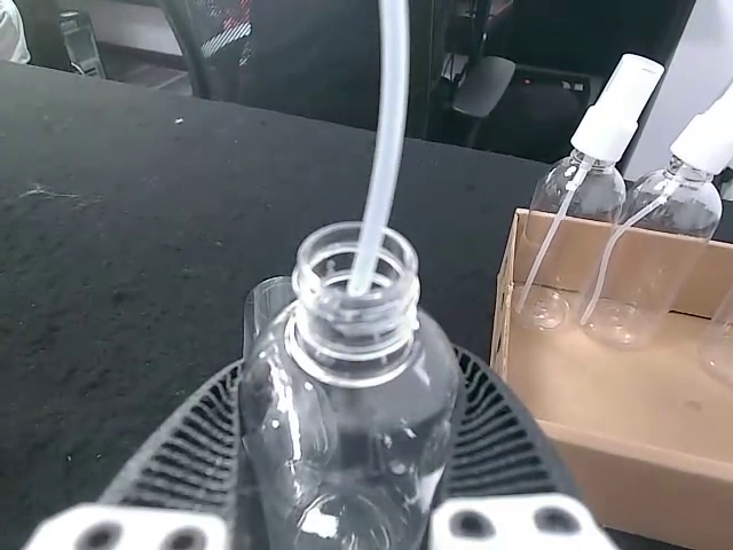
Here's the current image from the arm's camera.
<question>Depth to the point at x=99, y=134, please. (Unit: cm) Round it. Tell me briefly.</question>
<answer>Close to 43cm.</answer>
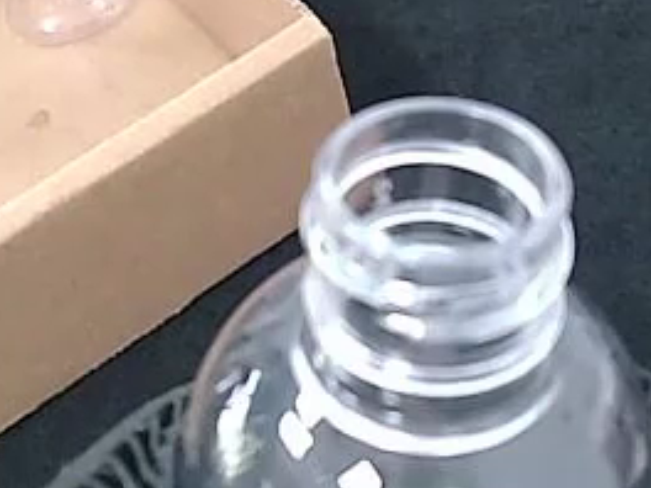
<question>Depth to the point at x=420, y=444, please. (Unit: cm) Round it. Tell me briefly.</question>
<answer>Close to 9cm.</answer>
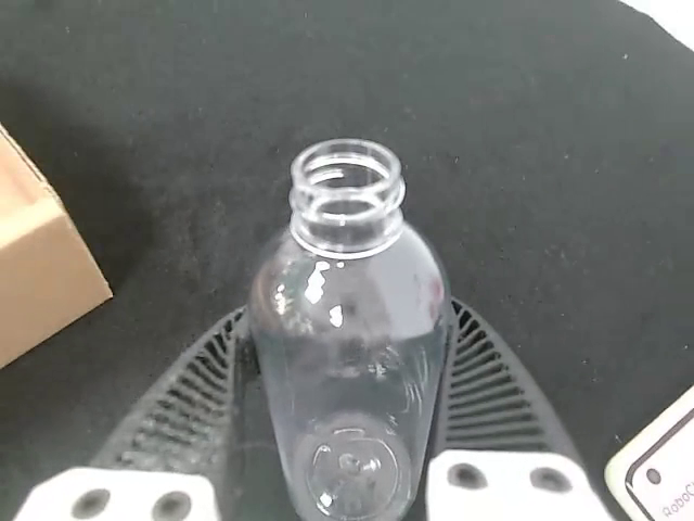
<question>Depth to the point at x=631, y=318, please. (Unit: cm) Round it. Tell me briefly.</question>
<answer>Close to 20cm.</answer>
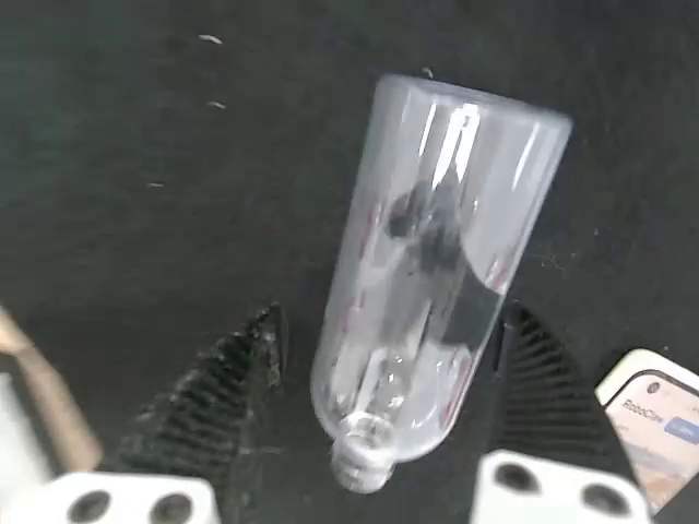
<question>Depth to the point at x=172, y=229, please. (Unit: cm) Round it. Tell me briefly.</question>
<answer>Close to 13cm.</answer>
